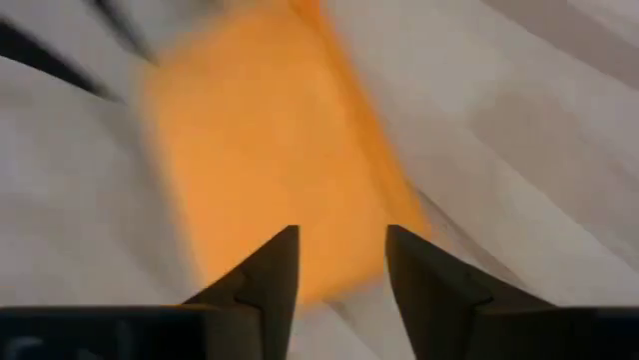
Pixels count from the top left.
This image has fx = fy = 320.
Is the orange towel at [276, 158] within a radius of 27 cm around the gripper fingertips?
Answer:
Yes
